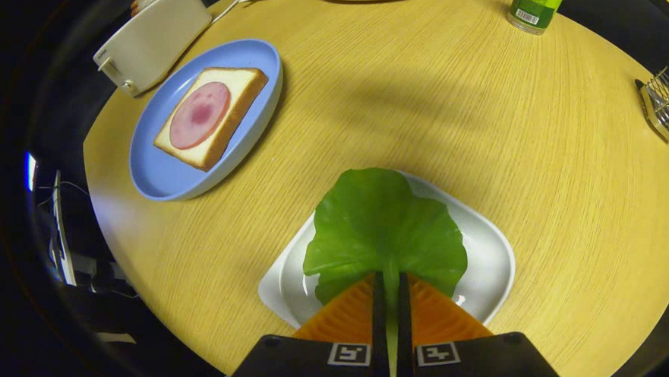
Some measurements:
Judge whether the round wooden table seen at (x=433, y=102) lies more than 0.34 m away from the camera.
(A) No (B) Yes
A
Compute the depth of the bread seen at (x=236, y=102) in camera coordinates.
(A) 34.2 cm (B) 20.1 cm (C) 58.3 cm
B
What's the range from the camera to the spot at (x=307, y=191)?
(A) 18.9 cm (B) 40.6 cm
A
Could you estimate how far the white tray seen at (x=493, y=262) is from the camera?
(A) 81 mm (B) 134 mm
B
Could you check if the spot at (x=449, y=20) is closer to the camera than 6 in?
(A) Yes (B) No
B
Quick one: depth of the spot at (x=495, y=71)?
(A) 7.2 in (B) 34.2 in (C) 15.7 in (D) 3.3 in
A
